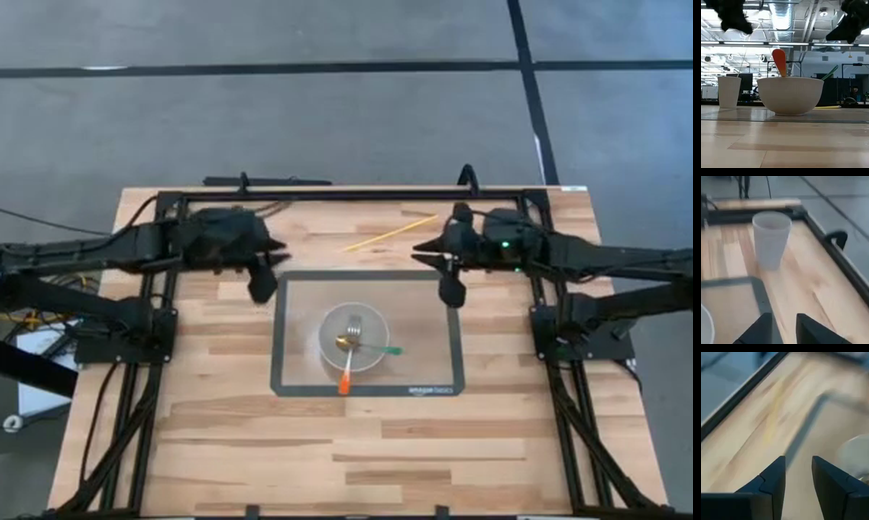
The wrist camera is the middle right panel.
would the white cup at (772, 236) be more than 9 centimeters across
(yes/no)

No

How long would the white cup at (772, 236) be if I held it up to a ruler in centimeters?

13.0 centimeters

